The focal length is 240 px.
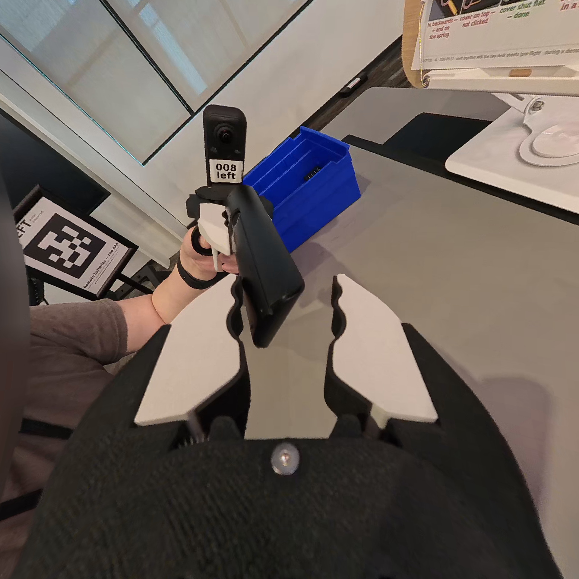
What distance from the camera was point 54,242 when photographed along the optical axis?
2.481ft

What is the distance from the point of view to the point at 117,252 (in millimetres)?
884

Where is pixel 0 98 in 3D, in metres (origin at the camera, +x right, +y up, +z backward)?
(-1.964, 1.297, -1.652)

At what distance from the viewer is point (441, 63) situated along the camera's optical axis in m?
0.28

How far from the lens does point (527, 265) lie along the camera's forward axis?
261 millimetres

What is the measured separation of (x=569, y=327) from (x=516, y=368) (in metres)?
0.06

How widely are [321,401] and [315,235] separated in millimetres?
301

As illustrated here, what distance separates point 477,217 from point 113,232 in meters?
1.04

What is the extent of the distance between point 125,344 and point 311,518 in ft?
1.63

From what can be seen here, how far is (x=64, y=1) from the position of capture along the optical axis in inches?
68.51

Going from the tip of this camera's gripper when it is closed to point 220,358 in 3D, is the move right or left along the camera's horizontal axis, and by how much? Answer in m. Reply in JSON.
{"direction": "left", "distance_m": 0.021}

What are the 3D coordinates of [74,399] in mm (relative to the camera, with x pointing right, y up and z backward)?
(-313, -160, -354)

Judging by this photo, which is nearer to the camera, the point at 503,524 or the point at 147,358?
the point at 503,524

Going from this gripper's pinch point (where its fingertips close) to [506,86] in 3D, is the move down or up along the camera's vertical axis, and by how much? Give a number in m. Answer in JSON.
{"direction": "up", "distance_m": 0.177}

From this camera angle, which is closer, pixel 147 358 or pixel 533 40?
pixel 147 358

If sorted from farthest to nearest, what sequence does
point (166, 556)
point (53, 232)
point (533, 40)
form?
point (53, 232)
point (533, 40)
point (166, 556)

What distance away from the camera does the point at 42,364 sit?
0.34m

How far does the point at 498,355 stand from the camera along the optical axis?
236mm

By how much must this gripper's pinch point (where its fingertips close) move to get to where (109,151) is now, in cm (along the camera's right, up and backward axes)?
(-165.9, 126.0, -209.0)

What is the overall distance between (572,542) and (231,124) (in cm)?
44.0

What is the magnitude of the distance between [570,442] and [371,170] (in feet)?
1.54

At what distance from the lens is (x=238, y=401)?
2.90 inches

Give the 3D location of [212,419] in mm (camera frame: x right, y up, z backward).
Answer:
(-21, -36, -67)

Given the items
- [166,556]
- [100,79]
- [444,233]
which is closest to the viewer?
[166,556]

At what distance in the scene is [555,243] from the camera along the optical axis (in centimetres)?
25.8

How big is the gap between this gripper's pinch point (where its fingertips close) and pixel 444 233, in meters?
0.29
